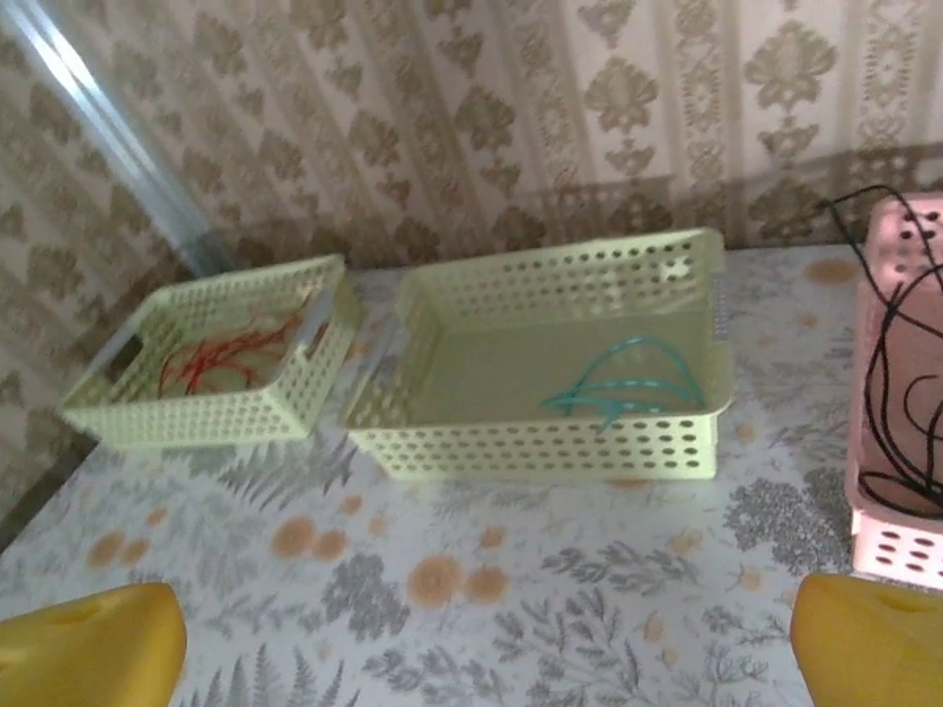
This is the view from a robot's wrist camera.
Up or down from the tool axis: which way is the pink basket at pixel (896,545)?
You'd move down.

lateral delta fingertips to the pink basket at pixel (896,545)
Approximately 22.6 cm right.

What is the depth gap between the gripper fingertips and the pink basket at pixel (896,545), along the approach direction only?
18.8 cm more.

